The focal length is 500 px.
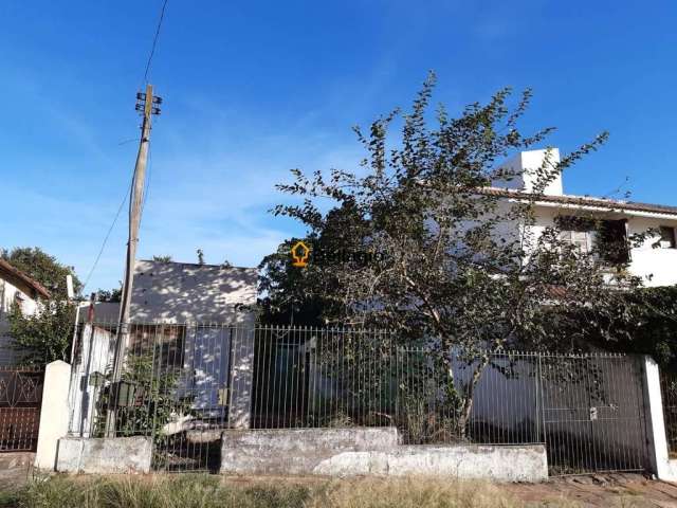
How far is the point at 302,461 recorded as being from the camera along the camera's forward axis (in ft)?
26.2

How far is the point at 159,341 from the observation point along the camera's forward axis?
11508mm

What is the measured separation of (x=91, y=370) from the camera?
8789 millimetres

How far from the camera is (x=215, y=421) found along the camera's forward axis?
36.0ft

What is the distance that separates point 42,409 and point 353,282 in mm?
5284

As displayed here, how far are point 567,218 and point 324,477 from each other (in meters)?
7.53

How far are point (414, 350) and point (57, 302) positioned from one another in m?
10.2

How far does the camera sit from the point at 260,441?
25.9ft

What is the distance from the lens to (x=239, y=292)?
12.2 m

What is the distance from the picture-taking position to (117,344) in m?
8.41

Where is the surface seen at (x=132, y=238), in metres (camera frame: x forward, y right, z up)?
(9.24, -3.83, 0.29)

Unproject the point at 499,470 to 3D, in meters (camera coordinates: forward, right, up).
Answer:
(8.53, 2.77, -3.71)

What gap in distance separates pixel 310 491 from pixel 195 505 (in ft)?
4.79

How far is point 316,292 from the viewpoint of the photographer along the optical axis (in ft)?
32.7

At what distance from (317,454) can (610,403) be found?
20.5 ft

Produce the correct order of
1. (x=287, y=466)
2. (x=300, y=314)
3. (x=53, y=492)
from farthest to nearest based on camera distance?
(x=300, y=314)
(x=287, y=466)
(x=53, y=492)

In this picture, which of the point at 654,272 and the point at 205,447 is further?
the point at 654,272

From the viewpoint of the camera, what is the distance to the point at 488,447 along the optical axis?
859 centimetres

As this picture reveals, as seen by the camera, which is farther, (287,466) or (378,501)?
(287,466)

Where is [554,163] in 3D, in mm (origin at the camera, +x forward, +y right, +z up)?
(11438, 4980, 2082)

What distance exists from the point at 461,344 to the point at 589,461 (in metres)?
3.71

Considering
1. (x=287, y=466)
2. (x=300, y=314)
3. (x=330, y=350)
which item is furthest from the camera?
(x=300, y=314)
